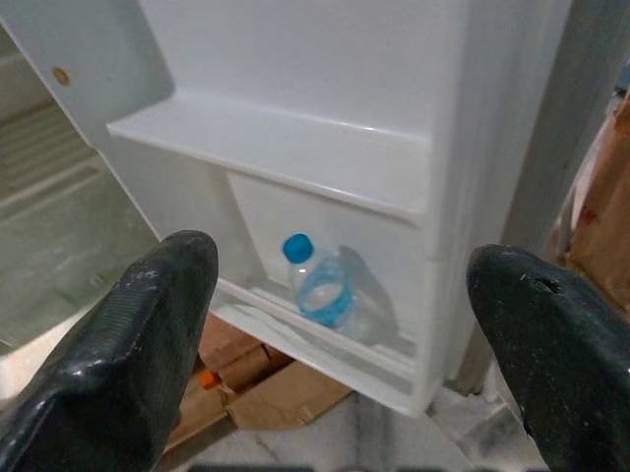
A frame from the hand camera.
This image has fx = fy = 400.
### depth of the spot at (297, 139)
11.1 in

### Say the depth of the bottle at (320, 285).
16.1 in

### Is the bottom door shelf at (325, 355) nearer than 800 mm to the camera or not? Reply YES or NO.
YES

